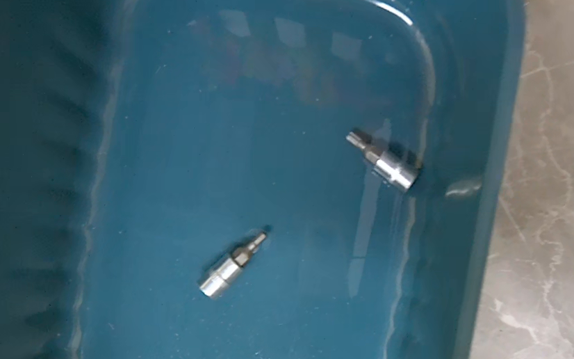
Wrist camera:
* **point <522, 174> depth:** 211 millimetres
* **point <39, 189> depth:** 194 millimetres
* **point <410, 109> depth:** 211 millimetres
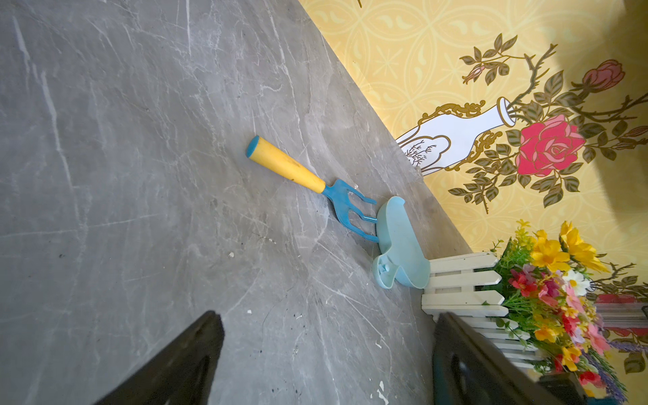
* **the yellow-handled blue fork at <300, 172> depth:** 269 millimetres
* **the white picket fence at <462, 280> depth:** 364 millimetres
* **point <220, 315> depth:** 186 millimetres
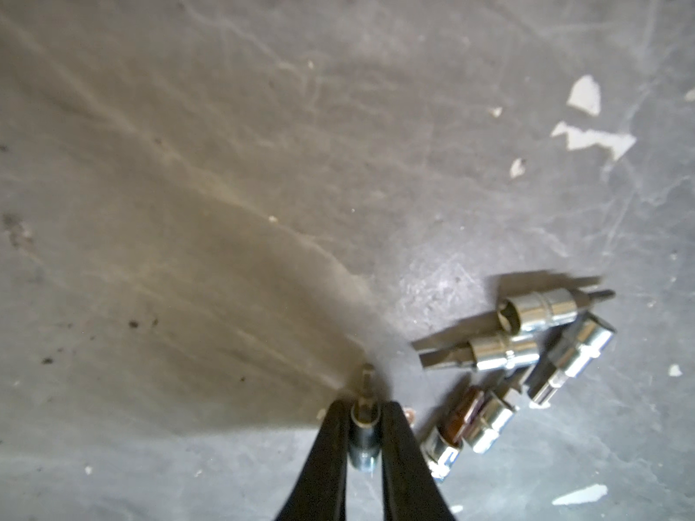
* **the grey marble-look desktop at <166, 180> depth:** 67 millimetres
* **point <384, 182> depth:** 71 millimetres
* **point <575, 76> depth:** 66 millimetres
